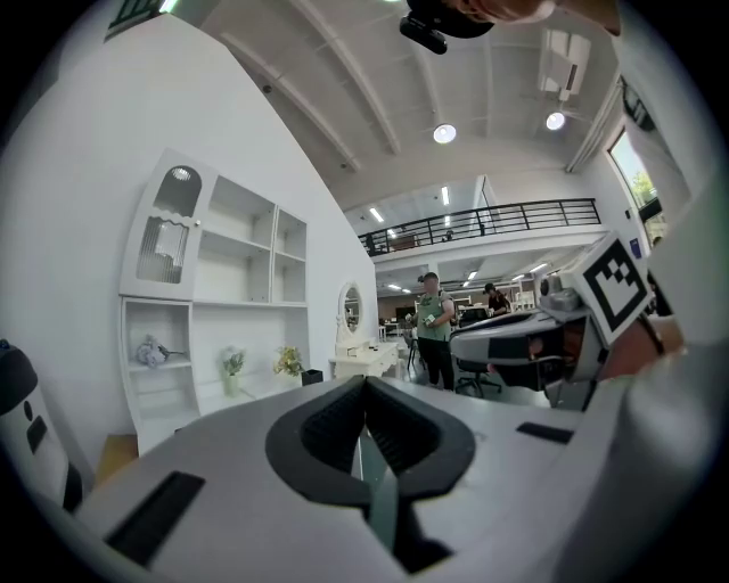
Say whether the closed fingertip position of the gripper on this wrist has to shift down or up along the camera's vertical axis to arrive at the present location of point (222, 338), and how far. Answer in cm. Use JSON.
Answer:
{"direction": "down", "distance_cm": 21.9}

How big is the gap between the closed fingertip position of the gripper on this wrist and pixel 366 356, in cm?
168.0

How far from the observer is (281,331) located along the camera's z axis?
47.35 inches

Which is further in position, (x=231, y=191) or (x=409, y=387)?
(x=231, y=191)

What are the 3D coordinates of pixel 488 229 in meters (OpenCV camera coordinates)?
(3.370, -1.681, 3.898)

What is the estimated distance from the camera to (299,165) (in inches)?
58.95

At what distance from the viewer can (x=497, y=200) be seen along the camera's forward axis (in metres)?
3.88

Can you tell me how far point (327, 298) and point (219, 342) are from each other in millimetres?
1071

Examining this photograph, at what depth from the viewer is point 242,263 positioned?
97.0 centimetres

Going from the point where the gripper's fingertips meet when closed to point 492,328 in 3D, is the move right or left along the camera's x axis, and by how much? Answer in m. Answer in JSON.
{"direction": "right", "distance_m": 0.121}

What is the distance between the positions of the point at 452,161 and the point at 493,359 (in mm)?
6187

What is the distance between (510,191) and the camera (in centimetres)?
367.3

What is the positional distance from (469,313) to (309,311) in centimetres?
236.4

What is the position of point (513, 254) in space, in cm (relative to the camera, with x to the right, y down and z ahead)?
(387.3, -96.1, 356.6)

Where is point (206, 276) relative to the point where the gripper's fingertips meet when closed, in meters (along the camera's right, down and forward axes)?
(-0.882, -0.140, 0.657)

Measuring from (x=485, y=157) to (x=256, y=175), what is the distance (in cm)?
598.6

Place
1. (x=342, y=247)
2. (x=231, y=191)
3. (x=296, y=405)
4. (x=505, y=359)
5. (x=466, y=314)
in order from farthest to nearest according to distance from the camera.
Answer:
(x=466, y=314) → (x=342, y=247) → (x=231, y=191) → (x=505, y=359) → (x=296, y=405)

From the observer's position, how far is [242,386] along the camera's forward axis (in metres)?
0.84

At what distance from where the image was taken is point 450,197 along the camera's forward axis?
5.21 meters

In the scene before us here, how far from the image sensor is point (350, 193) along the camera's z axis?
17.614 ft

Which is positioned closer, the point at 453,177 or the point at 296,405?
the point at 296,405

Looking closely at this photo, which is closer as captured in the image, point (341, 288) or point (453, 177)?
point (341, 288)

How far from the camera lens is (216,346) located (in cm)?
77.4

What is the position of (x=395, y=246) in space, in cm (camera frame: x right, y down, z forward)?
(95.8, -132.2, 488.7)

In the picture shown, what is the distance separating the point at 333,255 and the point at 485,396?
2.59 meters

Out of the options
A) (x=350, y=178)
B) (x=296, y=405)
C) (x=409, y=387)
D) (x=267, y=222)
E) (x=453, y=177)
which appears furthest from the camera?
(x=350, y=178)

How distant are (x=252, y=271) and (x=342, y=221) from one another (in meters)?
1.53
